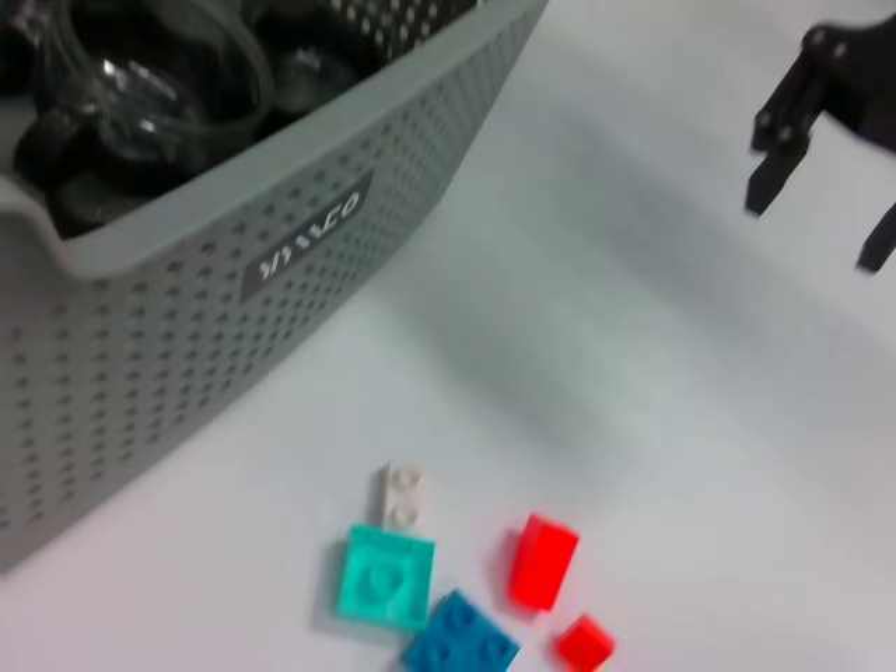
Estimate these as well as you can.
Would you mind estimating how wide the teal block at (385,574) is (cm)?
Somewhere near 3.2 cm.
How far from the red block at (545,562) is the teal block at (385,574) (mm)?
Around 61 mm, point to point.
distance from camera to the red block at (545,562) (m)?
I'd say 0.322 m.
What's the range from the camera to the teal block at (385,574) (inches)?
Roughly 12.1 in.
